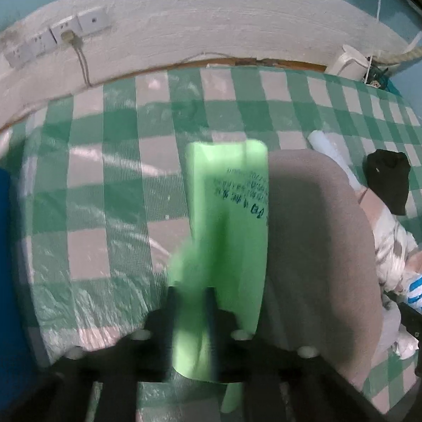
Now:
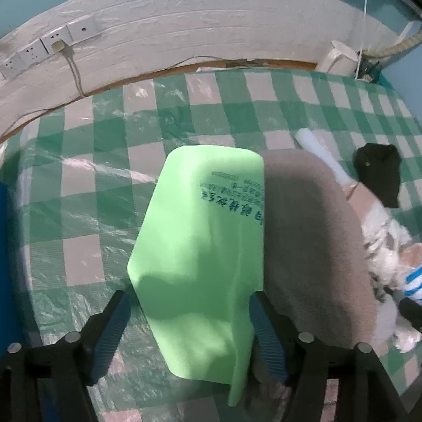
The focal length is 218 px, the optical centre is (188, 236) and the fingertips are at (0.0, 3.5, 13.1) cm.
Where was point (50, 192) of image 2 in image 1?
[55, 182]
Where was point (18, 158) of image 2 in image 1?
[23, 146]
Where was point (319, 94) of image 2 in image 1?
[332, 97]
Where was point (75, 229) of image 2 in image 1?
[81, 221]
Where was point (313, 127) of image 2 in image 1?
[326, 130]
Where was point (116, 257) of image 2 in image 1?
[123, 252]
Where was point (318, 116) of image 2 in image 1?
[331, 119]
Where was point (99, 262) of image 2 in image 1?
[105, 256]
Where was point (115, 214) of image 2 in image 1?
[124, 207]
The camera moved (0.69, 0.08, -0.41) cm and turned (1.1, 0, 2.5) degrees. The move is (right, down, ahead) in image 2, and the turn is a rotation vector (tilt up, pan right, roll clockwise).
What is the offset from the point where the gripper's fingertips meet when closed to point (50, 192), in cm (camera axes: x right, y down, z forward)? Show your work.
In image 1: (55, 182)
Lens distortion: too large to triangulate
Depth by eye ≈ 14.8 cm
Right of the camera ≈ -11.2 cm
Down from the camera ≈ -3.6 cm
From the fingertips = (right, down, depth) - fingertips = (-11.2, -3.6, 14.8) - (0.0, 3.5, 13.1) = (-11.2, -7.1, 1.7) cm
Would closing now pinch that exact spot? no
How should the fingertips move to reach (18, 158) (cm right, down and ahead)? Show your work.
In image 1: (23, 146)
Lens distortion: too large to triangulate
Depth by eye ≈ 15.5 cm
Right of the camera ≈ -16.8 cm
Down from the camera ≈ -7.7 cm
From the fingertips = (right, down, depth) - fingertips = (-16.8, -7.7, 15.5) - (0.0, 3.5, 13.1) = (-16.8, -11.2, 2.4) cm
Would closing now pinch that exact spot? no
